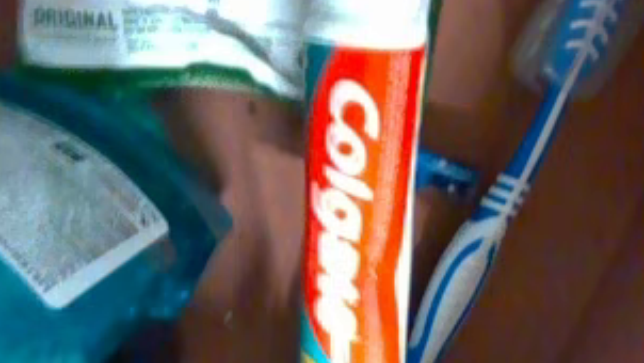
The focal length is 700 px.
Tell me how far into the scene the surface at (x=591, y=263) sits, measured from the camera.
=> 177 mm
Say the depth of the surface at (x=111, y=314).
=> 112 mm
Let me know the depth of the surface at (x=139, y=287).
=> 124 mm
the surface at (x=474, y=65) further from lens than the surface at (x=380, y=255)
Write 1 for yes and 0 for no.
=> 1
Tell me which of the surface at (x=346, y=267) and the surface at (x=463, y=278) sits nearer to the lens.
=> the surface at (x=346, y=267)
